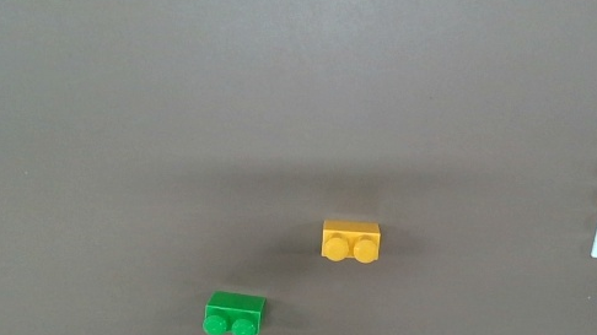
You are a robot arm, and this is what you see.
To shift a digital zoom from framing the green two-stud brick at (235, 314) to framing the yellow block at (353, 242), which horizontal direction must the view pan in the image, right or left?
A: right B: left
A: right

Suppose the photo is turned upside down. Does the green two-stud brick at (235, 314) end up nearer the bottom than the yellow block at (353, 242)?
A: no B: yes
A: no

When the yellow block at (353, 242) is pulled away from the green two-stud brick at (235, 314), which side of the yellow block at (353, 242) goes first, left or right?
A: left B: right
B: right

